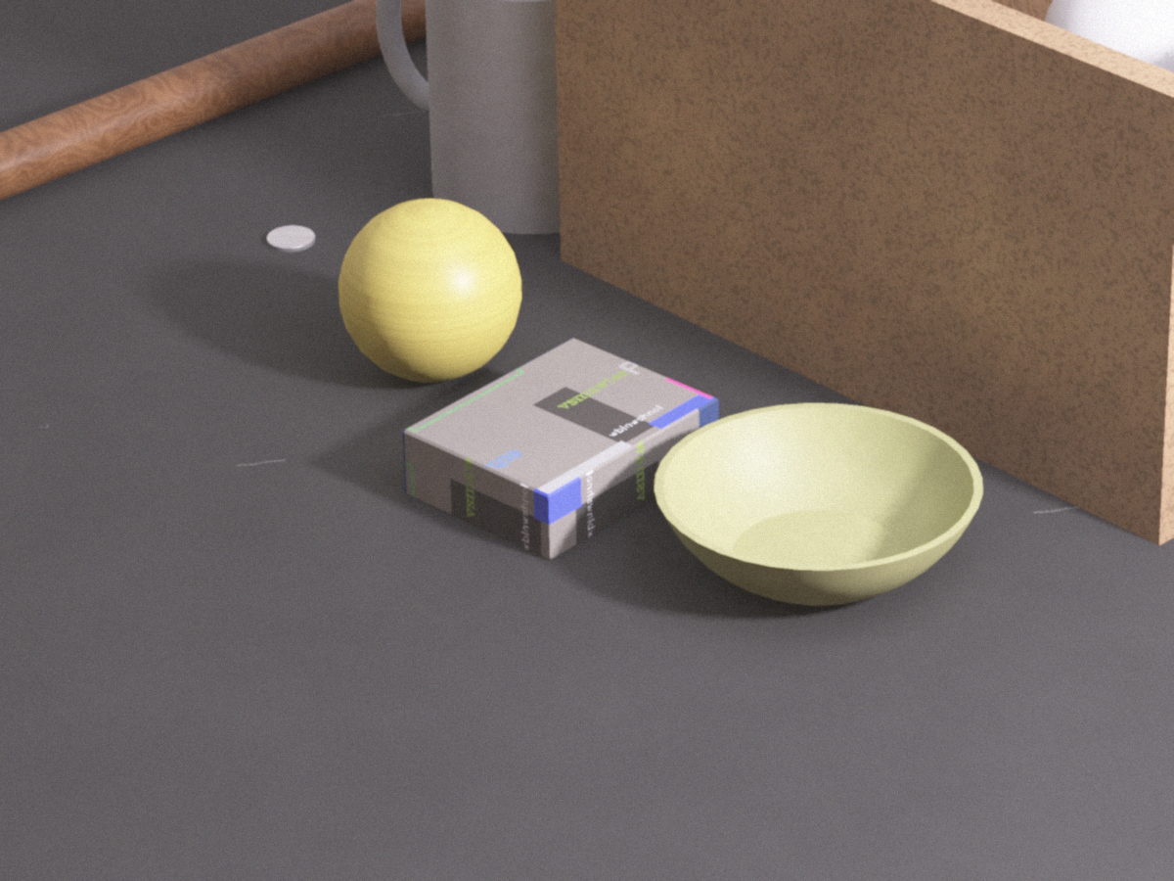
Checking: how far is the bowl at (818, 499) from my camera right now? Report lengths in meters. Answer in JSON.
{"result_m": 1.67}
What's the camera depth reading for the ball at (429, 290)? Report lengths in meters. Answer in JSON.
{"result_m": 1.72}
Which is closer: the coin at (291, 239), pixel (808, 780)? Answer in JSON.
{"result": "pixel (808, 780)"}
